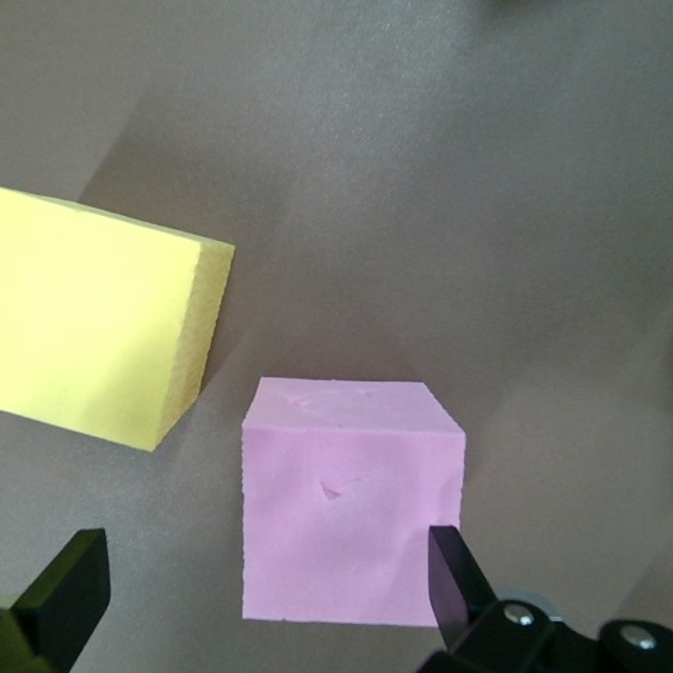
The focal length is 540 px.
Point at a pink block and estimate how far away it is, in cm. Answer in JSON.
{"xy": [352, 463], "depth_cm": 15.0}
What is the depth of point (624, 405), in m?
0.206
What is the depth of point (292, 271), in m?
0.202
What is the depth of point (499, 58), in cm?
18.8
